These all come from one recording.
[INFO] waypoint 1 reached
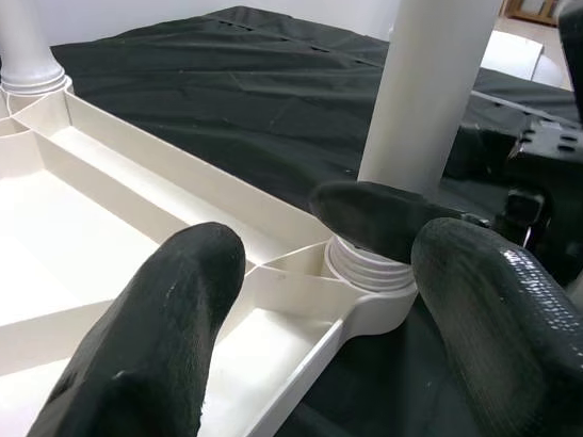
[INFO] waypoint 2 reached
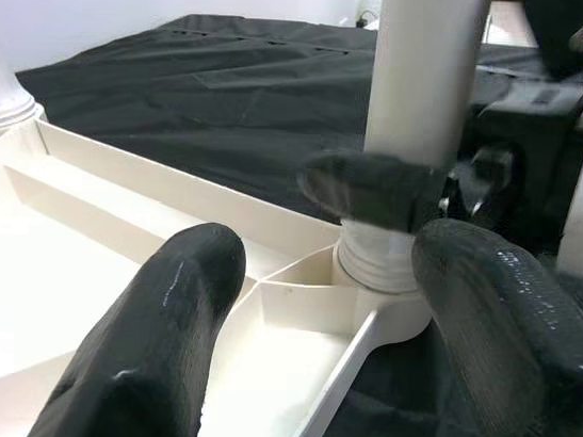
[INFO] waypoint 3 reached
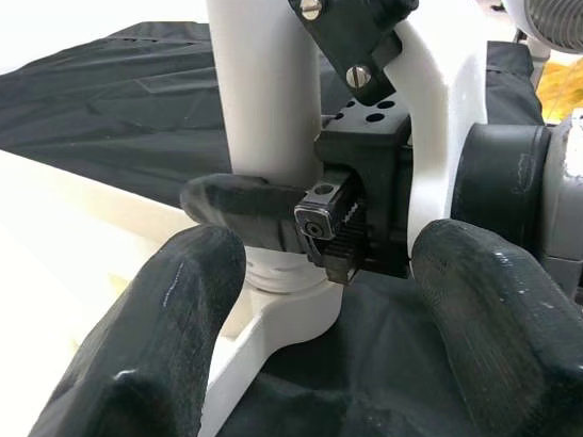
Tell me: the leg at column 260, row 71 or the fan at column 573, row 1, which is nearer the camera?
leg
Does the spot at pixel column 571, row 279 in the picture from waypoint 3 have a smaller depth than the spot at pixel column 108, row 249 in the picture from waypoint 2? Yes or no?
yes
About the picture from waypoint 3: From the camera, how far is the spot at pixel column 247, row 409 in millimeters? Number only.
202
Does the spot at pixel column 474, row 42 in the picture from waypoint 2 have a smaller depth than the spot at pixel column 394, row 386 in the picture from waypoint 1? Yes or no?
yes
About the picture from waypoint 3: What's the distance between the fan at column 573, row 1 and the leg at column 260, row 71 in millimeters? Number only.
455
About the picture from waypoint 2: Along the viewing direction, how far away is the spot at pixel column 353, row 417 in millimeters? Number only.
190
